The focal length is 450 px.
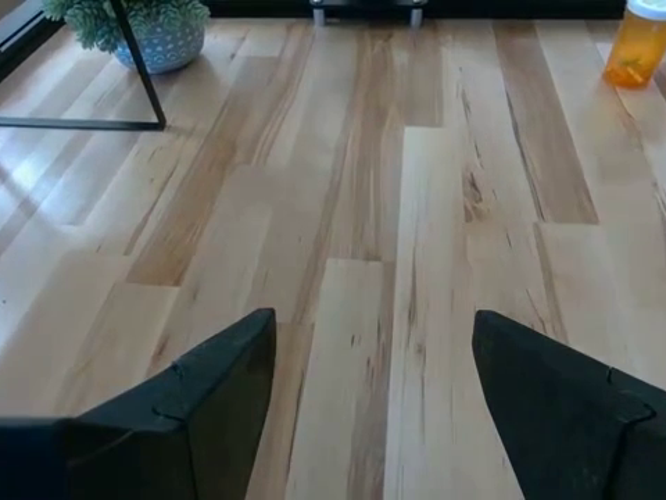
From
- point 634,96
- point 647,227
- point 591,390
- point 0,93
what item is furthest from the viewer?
point 0,93

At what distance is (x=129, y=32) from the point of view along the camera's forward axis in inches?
13.29

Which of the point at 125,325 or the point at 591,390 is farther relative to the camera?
the point at 125,325

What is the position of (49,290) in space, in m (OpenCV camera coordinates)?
(-0.183, 0.026, 0.291)

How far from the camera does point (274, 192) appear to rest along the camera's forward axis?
336 millimetres

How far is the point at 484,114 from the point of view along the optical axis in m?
0.382

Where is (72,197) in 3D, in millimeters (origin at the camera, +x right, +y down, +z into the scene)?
(-199, -40, 347)

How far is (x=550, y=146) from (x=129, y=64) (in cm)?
39.9

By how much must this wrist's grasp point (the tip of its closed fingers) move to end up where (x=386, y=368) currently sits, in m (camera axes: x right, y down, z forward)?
(0.016, 0.044, 0.133)

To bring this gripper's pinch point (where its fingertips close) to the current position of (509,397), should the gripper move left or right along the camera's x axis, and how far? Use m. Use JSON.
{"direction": "right", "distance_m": 0.022}

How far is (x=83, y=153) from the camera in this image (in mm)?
381

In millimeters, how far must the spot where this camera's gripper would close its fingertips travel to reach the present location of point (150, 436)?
67

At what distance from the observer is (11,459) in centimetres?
3.5

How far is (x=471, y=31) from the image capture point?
1.575 feet

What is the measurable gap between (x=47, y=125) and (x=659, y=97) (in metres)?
0.545

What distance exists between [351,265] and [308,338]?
5.6 cm

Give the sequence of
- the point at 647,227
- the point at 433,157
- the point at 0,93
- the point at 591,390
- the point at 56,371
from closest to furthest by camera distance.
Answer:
the point at 591,390 → the point at 56,371 → the point at 647,227 → the point at 433,157 → the point at 0,93

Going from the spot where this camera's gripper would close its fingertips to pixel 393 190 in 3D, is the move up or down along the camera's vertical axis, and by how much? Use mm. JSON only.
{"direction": "up", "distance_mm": 63}

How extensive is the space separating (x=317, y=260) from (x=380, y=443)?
12.0cm

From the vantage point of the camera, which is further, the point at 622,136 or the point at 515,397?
the point at 622,136

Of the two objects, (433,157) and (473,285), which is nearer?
(473,285)

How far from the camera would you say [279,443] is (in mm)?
222

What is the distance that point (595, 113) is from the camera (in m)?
0.375

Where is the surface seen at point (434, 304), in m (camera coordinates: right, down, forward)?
(0.061, 0.033, 0.265)

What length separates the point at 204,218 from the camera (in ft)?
1.058

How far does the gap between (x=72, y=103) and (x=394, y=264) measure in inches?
14.08

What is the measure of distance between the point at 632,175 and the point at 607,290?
0.376 ft
